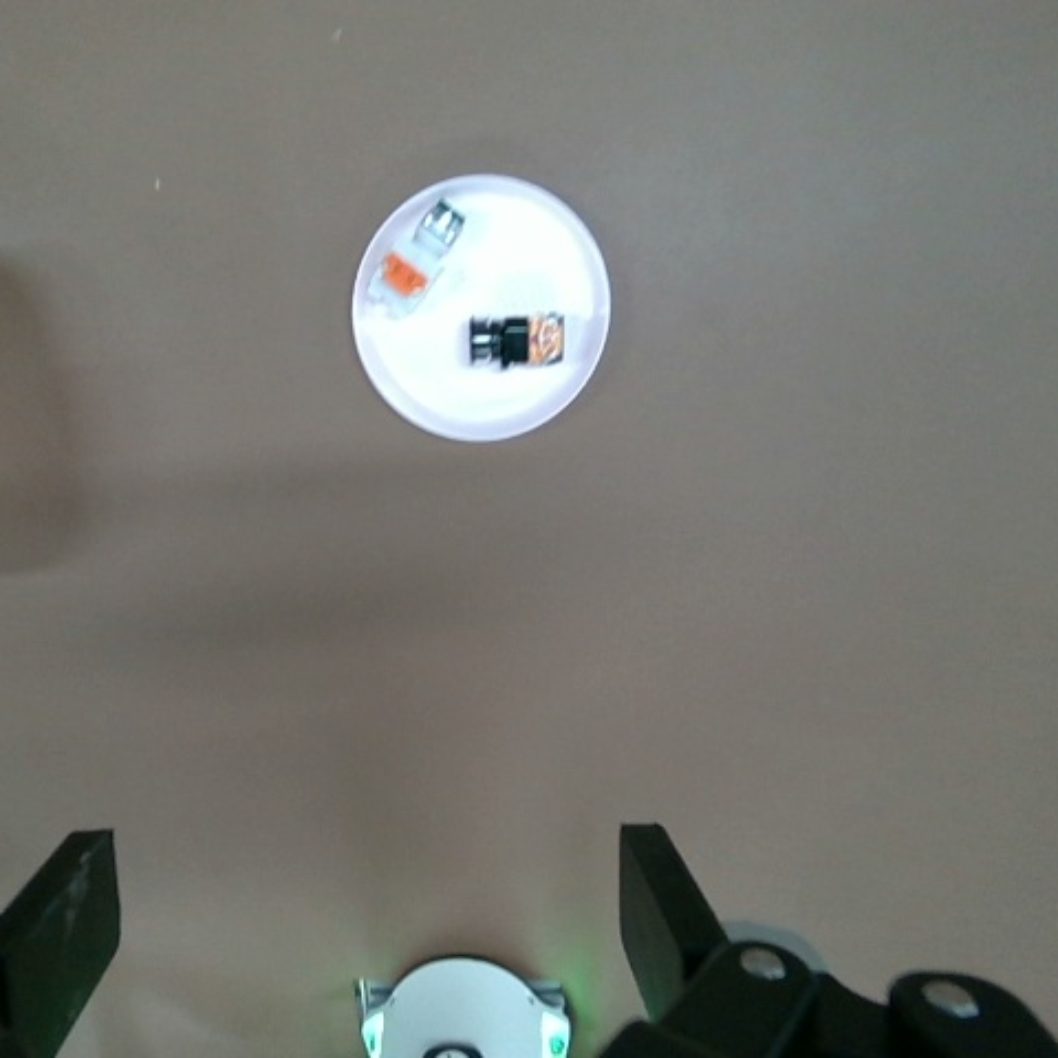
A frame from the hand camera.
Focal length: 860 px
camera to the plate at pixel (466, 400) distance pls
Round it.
The distance from the camera to the plate at pixel (466, 400) is 0.64 m.
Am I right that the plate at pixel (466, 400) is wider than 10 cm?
Yes
